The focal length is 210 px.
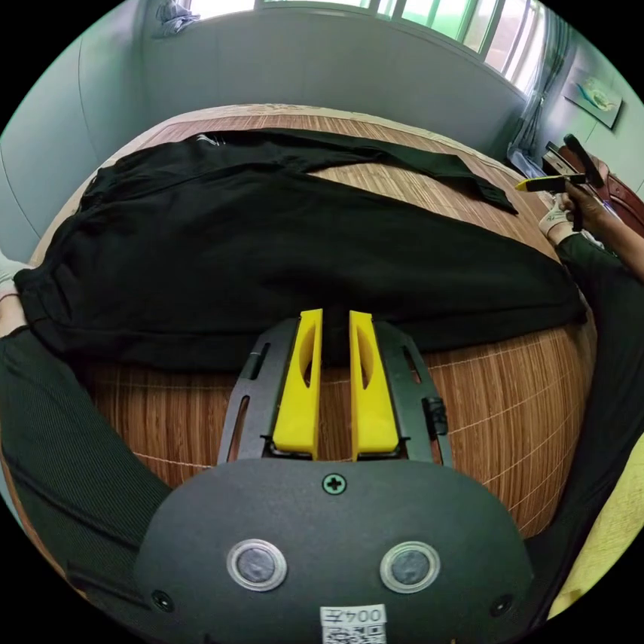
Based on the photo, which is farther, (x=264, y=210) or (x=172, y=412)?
(x=264, y=210)

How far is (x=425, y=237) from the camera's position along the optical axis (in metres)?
0.269

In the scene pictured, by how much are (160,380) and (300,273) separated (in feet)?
0.574

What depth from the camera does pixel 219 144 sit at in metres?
0.346

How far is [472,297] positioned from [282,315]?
23.0cm

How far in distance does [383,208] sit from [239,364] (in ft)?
0.952

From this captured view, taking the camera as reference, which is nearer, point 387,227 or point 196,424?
point 196,424

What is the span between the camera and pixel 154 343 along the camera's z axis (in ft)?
0.544

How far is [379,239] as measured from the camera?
254 millimetres

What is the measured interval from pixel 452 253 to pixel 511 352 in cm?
16.3

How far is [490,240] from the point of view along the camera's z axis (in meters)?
0.302

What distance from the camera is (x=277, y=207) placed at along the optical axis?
254 millimetres

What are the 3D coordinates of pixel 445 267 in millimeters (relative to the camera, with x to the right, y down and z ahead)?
(162, -72, 244)

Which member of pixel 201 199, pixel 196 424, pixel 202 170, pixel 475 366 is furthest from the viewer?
pixel 202 170

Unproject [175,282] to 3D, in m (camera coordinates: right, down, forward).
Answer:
(-0.156, -0.042, 0.194)

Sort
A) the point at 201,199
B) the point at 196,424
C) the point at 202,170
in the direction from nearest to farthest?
the point at 196,424 < the point at 201,199 < the point at 202,170

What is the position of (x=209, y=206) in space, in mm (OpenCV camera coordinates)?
(-152, -151, 234)

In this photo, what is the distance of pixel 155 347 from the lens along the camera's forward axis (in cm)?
16.5

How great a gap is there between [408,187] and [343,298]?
31.7 centimetres

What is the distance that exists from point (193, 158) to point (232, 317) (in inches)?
15.98

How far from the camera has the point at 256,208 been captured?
0.247 metres

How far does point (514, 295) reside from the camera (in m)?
0.237
